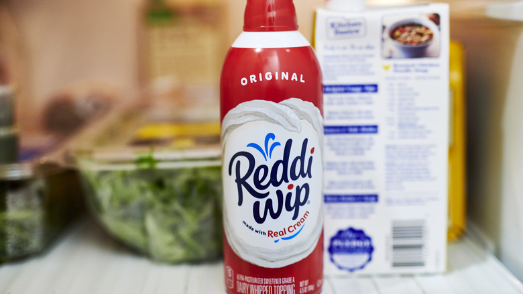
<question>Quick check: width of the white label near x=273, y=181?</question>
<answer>About 60 mm across.</answer>
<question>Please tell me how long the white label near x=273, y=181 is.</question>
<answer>My estimate is 101 mm.</answer>
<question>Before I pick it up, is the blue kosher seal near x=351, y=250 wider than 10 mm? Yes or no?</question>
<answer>Yes</answer>
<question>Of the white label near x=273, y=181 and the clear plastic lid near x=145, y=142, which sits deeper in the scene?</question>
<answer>I think the clear plastic lid.</answer>
